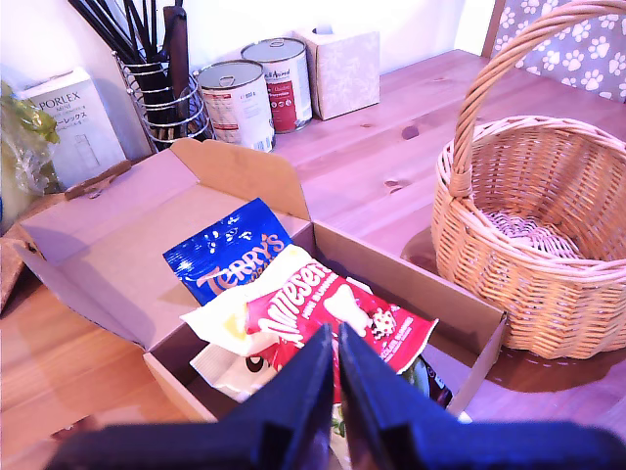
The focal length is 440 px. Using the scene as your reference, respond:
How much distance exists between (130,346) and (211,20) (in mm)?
480

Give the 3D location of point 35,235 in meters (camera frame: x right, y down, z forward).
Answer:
(-0.303, -0.005, 0.475)

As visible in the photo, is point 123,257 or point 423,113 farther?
point 423,113

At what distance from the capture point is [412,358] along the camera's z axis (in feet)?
0.958

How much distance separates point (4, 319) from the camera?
0.463 meters

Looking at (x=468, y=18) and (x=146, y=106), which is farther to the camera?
(x=468, y=18)

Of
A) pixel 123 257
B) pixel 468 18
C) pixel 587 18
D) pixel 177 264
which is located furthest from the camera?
pixel 468 18

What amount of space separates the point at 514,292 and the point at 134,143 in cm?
58.8

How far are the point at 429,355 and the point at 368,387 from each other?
1.020 ft

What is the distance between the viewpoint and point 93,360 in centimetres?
41.4

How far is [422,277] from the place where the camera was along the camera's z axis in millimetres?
367

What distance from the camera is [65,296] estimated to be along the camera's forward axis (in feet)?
1.175

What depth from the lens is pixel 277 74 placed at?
0.657 metres

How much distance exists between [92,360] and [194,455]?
41.9cm

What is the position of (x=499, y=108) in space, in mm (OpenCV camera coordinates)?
(289, -213, 715)

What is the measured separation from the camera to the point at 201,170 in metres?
0.536

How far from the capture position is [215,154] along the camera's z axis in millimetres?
504

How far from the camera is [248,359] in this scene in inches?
13.44

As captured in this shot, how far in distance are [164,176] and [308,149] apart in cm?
23.0

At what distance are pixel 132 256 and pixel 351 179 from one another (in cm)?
29.7

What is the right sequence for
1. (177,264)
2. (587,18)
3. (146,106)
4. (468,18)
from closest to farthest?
1. (587,18)
2. (177,264)
3. (146,106)
4. (468,18)

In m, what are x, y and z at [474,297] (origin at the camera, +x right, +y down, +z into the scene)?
(0.119, 0.043, 0.340)

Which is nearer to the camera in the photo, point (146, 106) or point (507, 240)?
point (507, 240)
